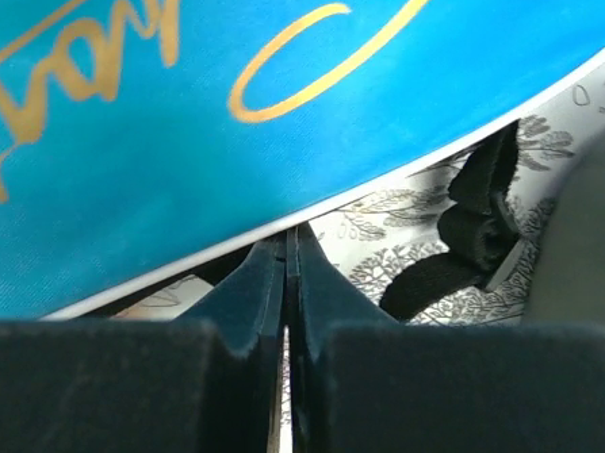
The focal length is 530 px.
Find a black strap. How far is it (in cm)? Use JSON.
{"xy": [478, 230], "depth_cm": 14.6}
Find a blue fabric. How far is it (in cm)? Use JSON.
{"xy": [145, 172], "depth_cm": 11.6}
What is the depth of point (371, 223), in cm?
16.3
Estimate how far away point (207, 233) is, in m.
0.122
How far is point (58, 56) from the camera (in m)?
0.107
